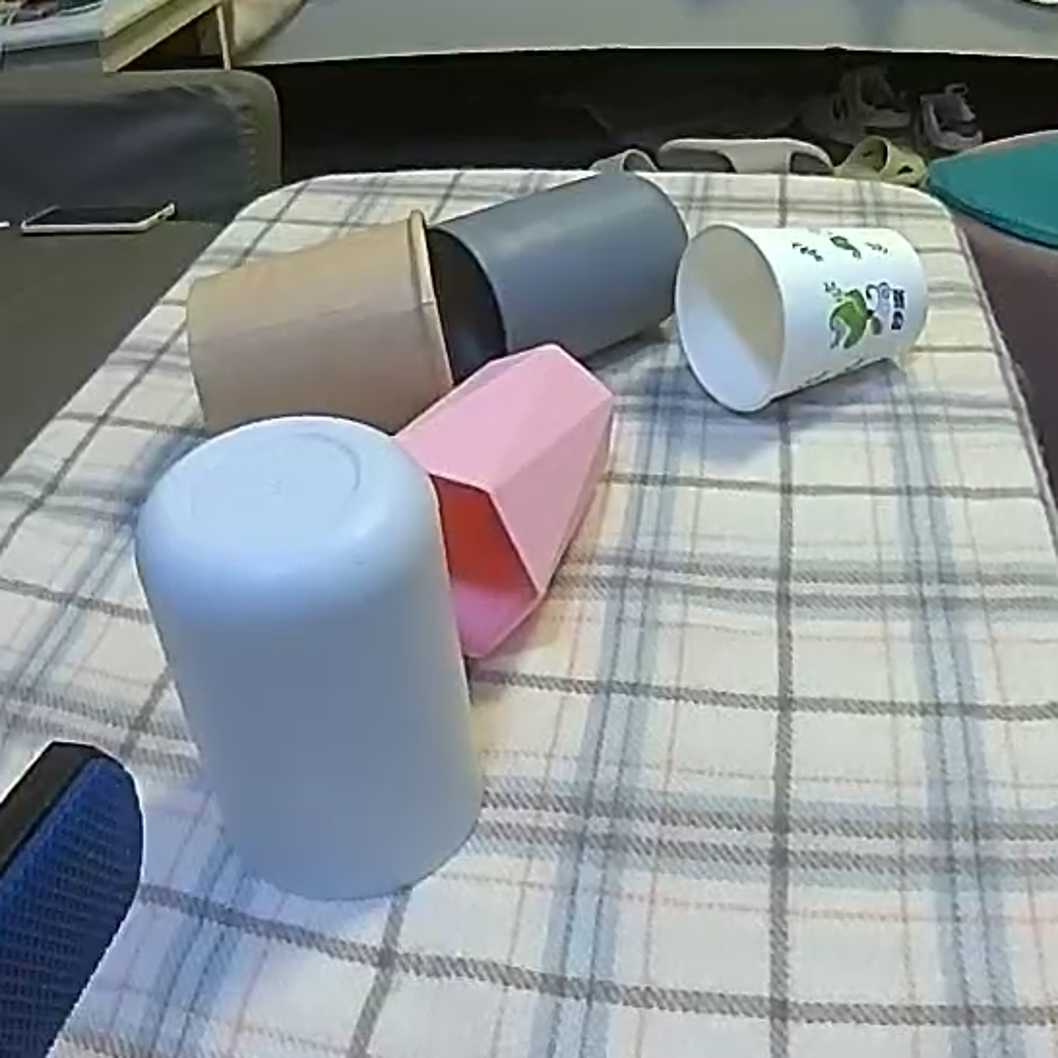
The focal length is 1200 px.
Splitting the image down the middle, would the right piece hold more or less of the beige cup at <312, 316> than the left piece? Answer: less
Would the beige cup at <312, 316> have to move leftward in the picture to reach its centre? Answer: no
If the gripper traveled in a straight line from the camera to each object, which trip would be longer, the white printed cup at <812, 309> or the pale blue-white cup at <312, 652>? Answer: the white printed cup
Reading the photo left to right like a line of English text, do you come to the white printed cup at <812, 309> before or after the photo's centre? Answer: after
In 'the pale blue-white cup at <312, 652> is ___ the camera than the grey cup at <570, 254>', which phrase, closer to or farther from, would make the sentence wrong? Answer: farther from
